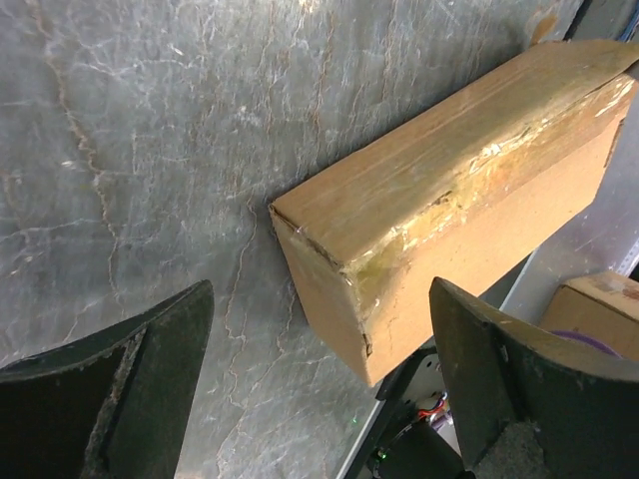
> Report the distance the box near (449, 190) lies ahead of the fingertips along the gripper's heading. (Unit: centimeters)
2.5
> Tell me which way, left or right, the TCP should go for the box.
right
